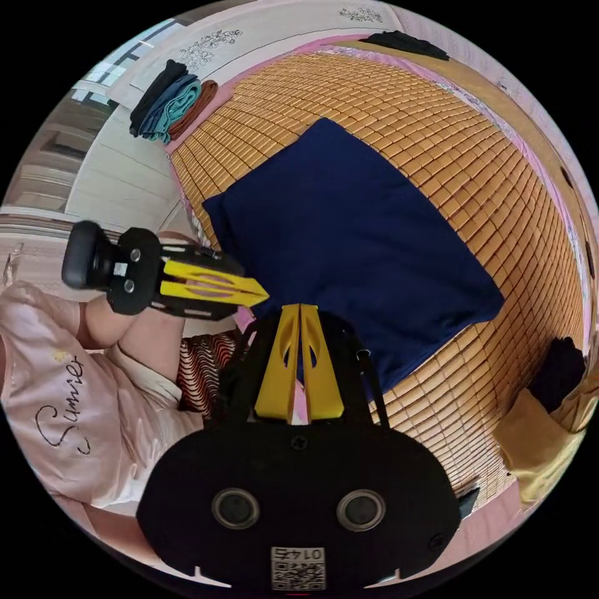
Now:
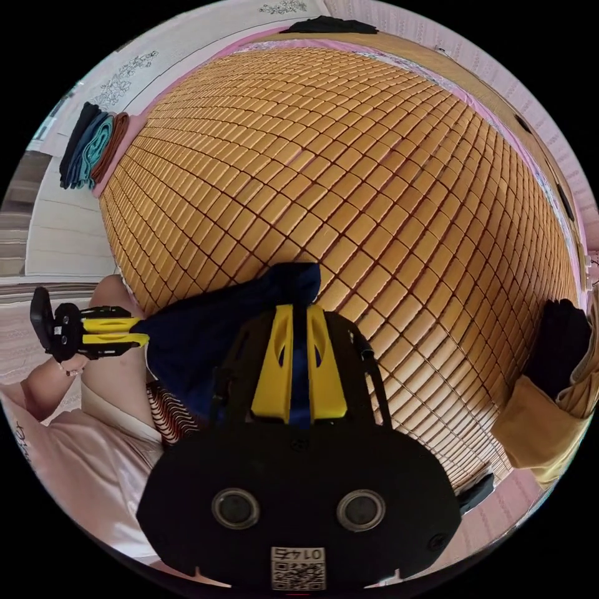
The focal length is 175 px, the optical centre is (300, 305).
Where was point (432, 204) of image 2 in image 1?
[483, 237]
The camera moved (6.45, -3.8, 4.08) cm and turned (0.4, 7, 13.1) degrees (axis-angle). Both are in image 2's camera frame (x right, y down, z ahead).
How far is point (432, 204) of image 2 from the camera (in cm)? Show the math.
Same point in image 1: (483, 237)
Lens distortion: too large to triangulate
Depth ≈ 14.7 cm
